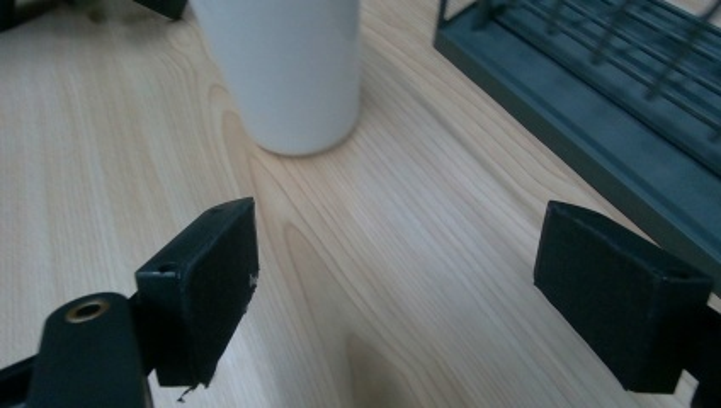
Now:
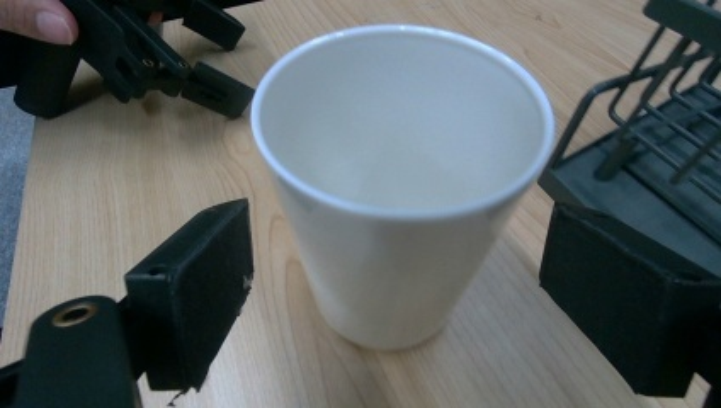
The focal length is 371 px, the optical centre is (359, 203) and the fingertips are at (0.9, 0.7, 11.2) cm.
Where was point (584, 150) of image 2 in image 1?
[465, 11]
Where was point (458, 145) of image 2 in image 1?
out of view
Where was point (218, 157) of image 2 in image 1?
[162, 49]
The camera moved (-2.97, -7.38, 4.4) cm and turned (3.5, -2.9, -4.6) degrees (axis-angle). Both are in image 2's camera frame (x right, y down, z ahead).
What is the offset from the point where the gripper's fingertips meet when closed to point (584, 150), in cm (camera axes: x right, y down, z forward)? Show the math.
Same point in image 1: (465, 11)
Lens distortion: small
Corrected for the turn = (465, 11) rotated by (-3.5, 2.9, 4.6) degrees = (496, 46)
Disparity in y = 46 - 150 = -104 px
Pixels from centre = 46 - 203 = -157 px
Depth = (focal length · move down - pixels from centre · move ahead) / disparity = (371 · (-7.38) - (-157) · 4.4) / (-104) = (-2737.98 - (-690.8)) / (-104) = -2047.18 / (-104) = 19.7 cm
Right of the camera = (x - centre x) · depth / focal length = (584 - 359) · 19.7 / 371 = 11.9 cm
Down from the camera = (y - centre y) · depth / focal length = (150 - 203) · 19.7 / 371 = -2.8 cm
From the fingertips = (right, down, depth) - fingertips = (11.9, -2.8, 19.7) - (0.9, 0.7, 11.2) = (11.0, -3.5, 8.5) cm
Between the fingers? no
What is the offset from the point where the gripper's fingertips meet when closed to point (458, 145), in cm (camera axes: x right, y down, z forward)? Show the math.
Same point in image 1: out of view, so can't triangulate
Estimated depth ≈ 13.1 cm
Right of the camera = (x - centre x) · depth / focal length = (458 - 359) · 13.1 / 371 = 3.5 cm
Down from the camera = (y - centre y) · depth / focal length = (145 - 203) · 13.1 / 371 = -2.0 cm
From the fingertips = (right, down, depth) - fingertips = (3.5, -2.0, 13.1) - (0.9, 0.7, 11.2) = (2.6, -2.7, 1.9) cm
Between the fingers? no
